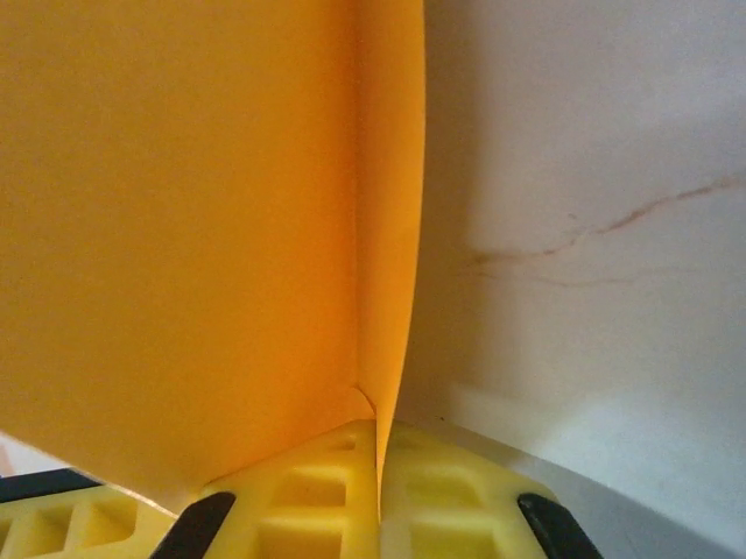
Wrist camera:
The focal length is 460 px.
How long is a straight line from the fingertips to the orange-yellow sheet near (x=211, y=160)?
6.3 centimetres
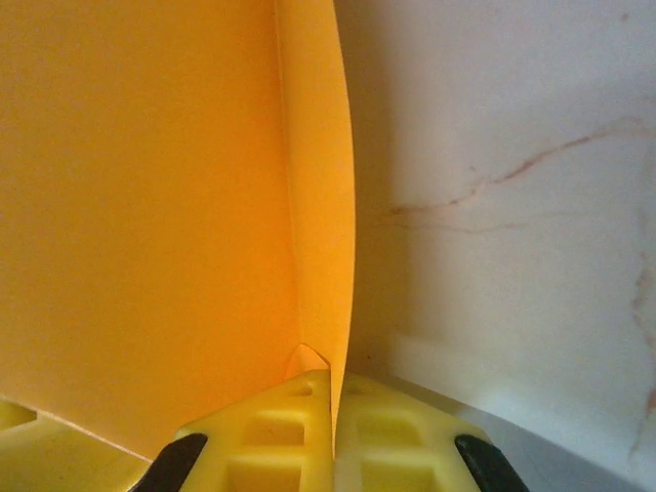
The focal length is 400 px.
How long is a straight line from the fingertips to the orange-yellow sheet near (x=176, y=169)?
5.9 centimetres
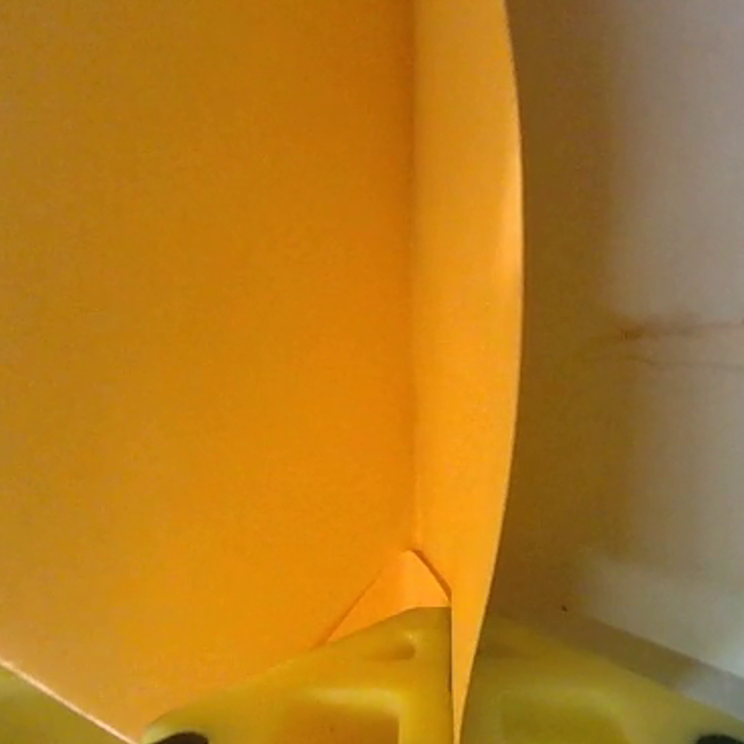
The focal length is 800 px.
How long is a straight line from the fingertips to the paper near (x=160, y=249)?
5.6 centimetres
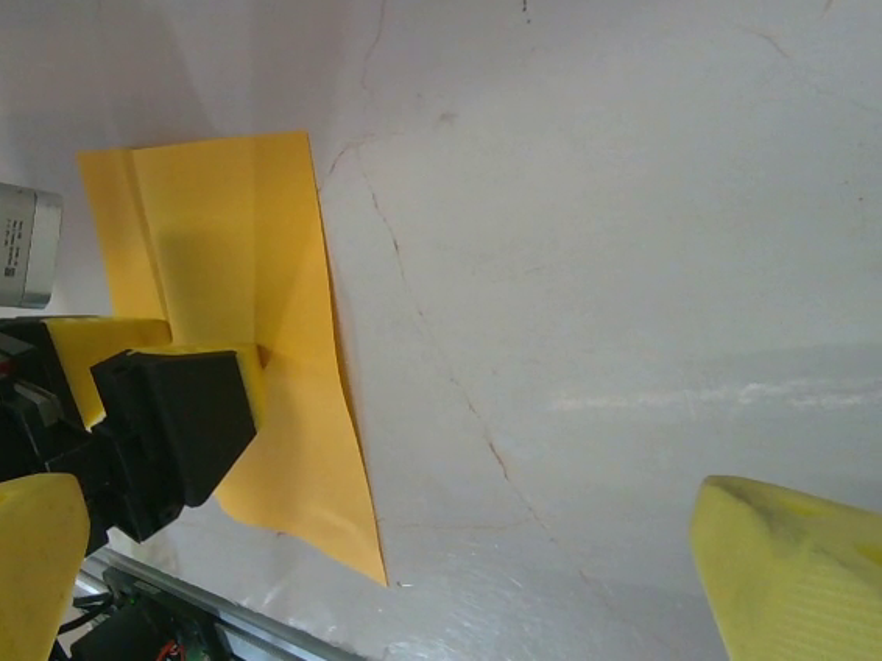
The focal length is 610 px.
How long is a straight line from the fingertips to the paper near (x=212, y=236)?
19.6 centimetres
